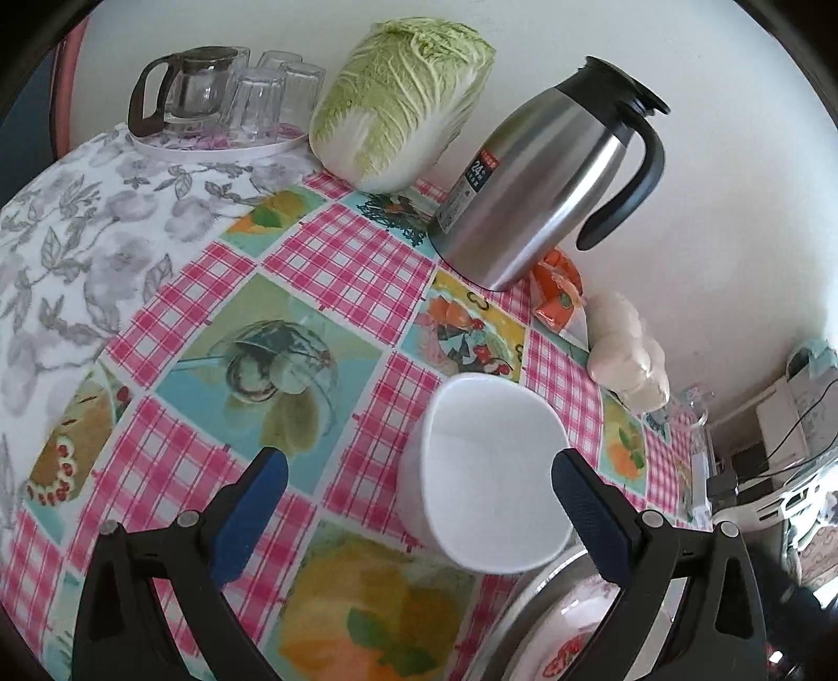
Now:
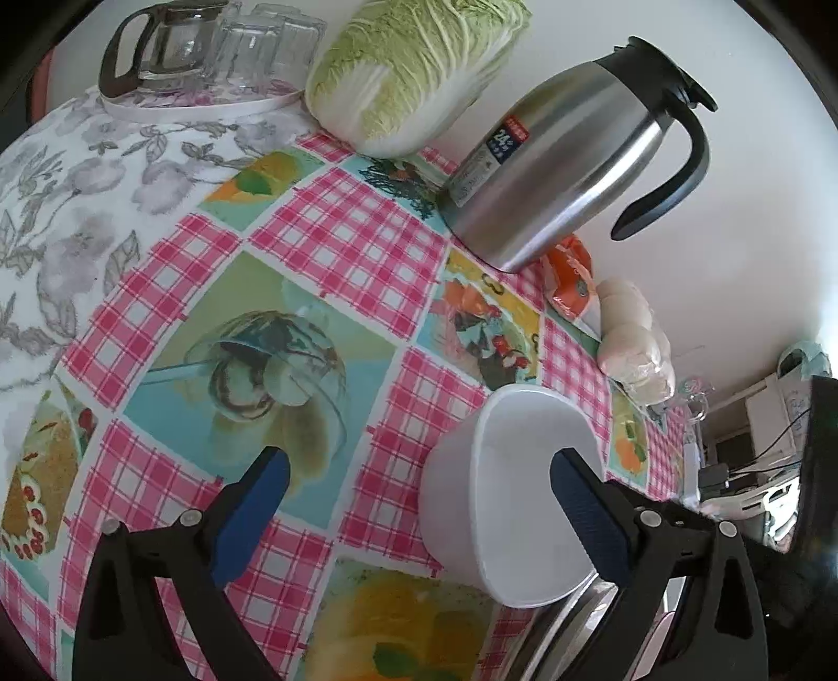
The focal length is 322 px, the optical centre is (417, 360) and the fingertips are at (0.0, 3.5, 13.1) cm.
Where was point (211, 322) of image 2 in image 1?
[230, 327]
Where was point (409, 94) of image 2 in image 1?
[393, 136]
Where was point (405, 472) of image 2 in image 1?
[385, 454]
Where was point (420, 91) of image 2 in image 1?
[402, 133]
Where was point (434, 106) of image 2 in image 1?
[416, 144]
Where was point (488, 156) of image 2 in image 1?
[467, 186]
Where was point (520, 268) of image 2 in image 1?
[507, 287]
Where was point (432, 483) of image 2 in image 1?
[407, 466]
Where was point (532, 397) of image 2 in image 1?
[482, 384]
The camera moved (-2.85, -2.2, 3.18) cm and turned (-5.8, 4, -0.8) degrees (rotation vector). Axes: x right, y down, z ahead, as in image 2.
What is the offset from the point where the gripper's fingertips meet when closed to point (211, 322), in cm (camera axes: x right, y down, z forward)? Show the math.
In image 1: (230, 327)
Lens distortion: large, but it has little effect on this depth
Corrected for the turn = (230, 327) rotated by (5.8, -4, 0.8) degrees = (196, 288)
Parallax in y = 288 − 322 = -34 px
Pixels from centre = 288 − 360 = -72 px
Depth = (focal length × move down − pixels from centre × move ahead) ÷ parallax = (322 × (-2.2) − (-72) × 3.18) ÷ (-34) = (-708.4 − (-228.96)) ÷ (-34) = -479.44 ÷ (-34) = 14.1 cm
Right of the camera ≈ -10.6 cm
Down from the camera ≈ -2.0 cm
Offset = (right, down, depth) − fingertips = (-10.6, -2.0, 14.1) − (0.0, 3.5, 13.1) = (-10.6, -5.5, 1.0) cm
Between the fingers? no
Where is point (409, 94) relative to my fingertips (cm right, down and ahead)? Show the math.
In image 1: (393, 136)
Lens distortion: too large to triangulate
Depth by eye ≈ 18.5 cm
Right of the camera ≈ -0.6 cm
Down from the camera ≈ -20.4 cm
Offset = (right, down, depth) − fingertips = (-0.6, -20.4, 18.5) − (0.0, 3.5, 13.1) = (-0.6, -23.9, 5.4) cm
Between the fingers? no
